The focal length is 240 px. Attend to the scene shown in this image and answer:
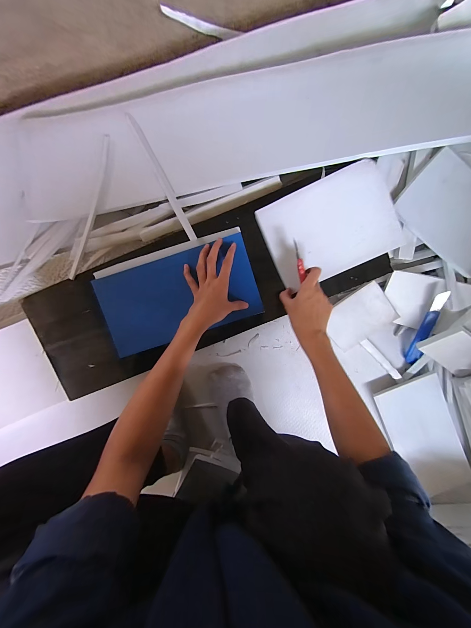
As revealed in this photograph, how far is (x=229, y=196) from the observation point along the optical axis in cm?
45.8

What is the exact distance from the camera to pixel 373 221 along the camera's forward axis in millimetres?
432

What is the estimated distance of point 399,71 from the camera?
449mm

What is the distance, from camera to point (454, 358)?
0.492 metres

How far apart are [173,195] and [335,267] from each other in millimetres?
336

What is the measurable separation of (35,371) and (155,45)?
2.570 ft

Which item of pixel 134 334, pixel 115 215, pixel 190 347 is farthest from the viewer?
pixel 115 215

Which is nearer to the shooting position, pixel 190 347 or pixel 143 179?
pixel 190 347

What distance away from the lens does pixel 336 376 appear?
36.2 centimetres

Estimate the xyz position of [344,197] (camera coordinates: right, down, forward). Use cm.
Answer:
(19.6, -21.0, 43.4)

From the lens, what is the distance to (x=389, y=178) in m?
0.451

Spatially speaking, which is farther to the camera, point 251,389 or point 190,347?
point 251,389

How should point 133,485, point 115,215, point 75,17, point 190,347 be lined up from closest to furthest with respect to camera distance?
point 133,485 < point 190,347 < point 115,215 < point 75,17

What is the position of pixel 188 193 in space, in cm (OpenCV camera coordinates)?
(-9.0, -23.0, 46.1)

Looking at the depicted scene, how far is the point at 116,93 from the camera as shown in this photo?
47.1 centimetres

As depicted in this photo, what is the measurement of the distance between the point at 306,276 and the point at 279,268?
63mm

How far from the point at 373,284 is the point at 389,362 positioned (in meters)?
0.203

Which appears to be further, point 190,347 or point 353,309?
point 353,309

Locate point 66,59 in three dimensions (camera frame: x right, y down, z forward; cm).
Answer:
(-39.2, -59.1, 56.2)

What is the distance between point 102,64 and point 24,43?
180mm

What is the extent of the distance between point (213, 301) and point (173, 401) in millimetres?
156

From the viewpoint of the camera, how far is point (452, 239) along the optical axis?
0.451 meters

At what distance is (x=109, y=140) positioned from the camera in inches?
18.57
